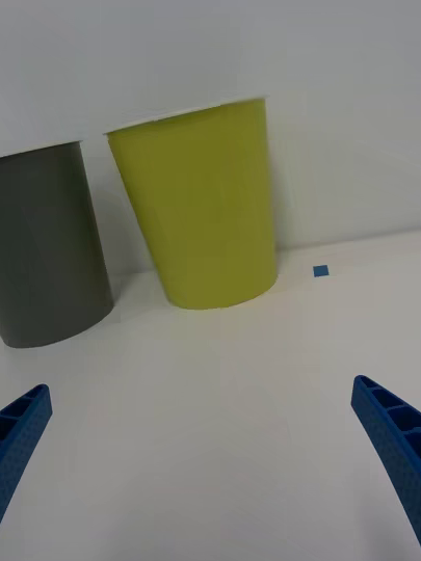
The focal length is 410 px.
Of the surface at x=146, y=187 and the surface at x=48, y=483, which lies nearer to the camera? The surface at x=48, y=483
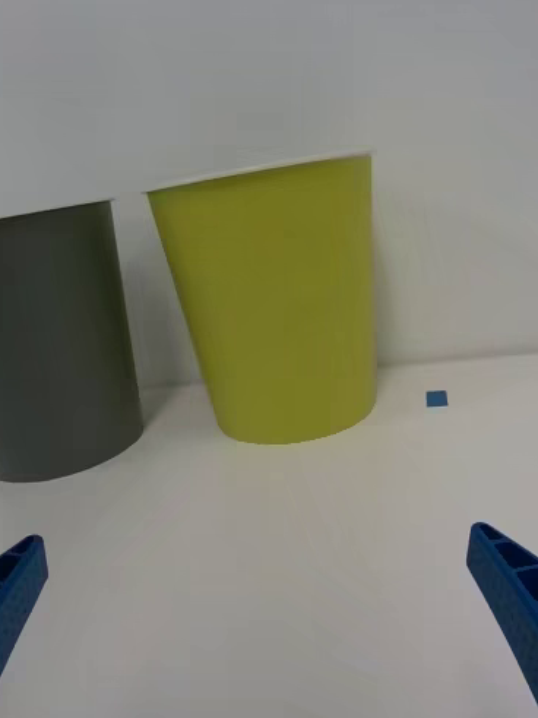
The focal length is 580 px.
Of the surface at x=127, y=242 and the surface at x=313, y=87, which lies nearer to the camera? The surface at x=313, y=87
